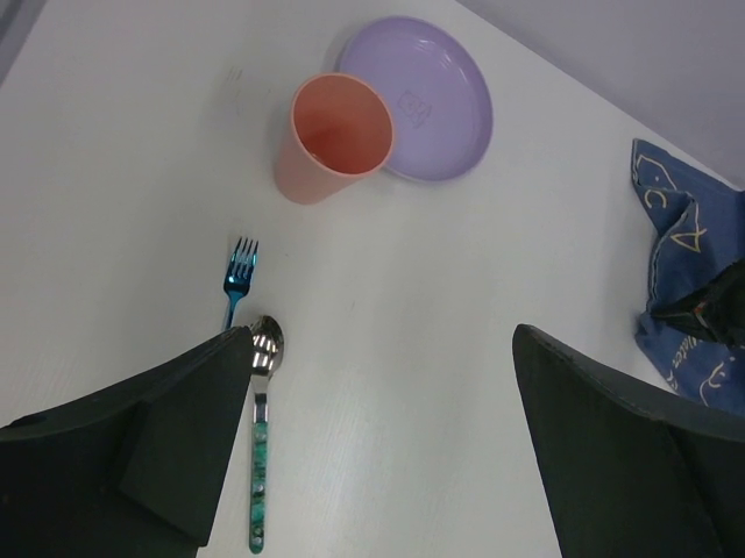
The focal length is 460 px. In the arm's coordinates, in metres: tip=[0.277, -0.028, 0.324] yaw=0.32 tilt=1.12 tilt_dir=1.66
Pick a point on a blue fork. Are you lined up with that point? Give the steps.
Blue fork: pixel (239, 273)
Spot straight below the gripper: (244, 357)
Error right in the picture ≈ -0.010 m
Error up in the picture ≈ 0.078 m
Picture right, in the arm's axes = (cos(yaw), sin(yaw)) = (cos(0.32), sin(0.32)) = (0.949, 0.315)
Picture up, in the arm's axes = (-sin(yaw), cos(yaw)) = (-0.315, 0.949)
Move = error right × picture right + error up × picture up = -0.010 × (0.949, 0.315) + 0.078 × (-0.315, 0.949) = (-0.034, 0.071) m
Goal = tip + move = (0.277, -0.028) + (-0.034, 0.071) = (0.243, 0.043) m
Length of the move = √((-0.034)² + 0.071²) = 0.079 m
Lined up (within 0.02 m)? 0.079 ≥ 0.02, so no
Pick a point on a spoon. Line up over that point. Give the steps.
Spoon: pixel (268, 331)
Spot straight below the gripper: (244, 357)
Error right in the picture ≈ 0.017 m
Error up in the picture ≈ 0.023 m
Picture right, in the arm's axes = (cos(yaw), sin(yaw)) = (cos(0.32), sin(0.32)) = (0.949, 0.315)
Picture up, in the arm's axes = (-sin(yaw), cos(yaw)) = (-0.315, 0.949)
Move = error right × picture right + error up × picture up = 0.017 × (0.949, 0.315) + 0.023 × (-0.315, 0.949) = (0.009, 0.027) m
Goal = tip + move = (0.277, -0.028) + (0.009, 0.027) = (0.286, -0.001) m
Length of the move = √(0.009² + 0.027²) = 0.028 m
Already lined up (within 0.02 m)? 0.028 ≥ 0.02, so no
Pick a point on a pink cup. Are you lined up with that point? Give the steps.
Pink cup: pixel (338, 142)
Spot straight below the gripper: (244, 357)
Error right in the picture ≈ 0.071 m
Error up in the picture ≈ 0.208 m
Picture right, in the arm's axes = (cos(yaw), sin(yaw)) = (cos(0.32), sin(0.32)) = (0.949, 0.315)
Picture up, in the arm's axes = (-sin(yaw), cos(yaw)) = (-0.315, 0.949)
Move = error right × picture right + error up × picture up = 0.071 × (0.949, 0.315) + 0.208 × (-0.315, 0.949) = (0.002, 0.220) m
Goal = tip + move = (0.277, -0.028) + (0.002, 0.220) = (0.279, 0.192) m
Length of the move = √(0.002² + 0.220²) = 0.220 m
Lined up (within 0.02 m)? 0.220 ≥ 0.02, so no
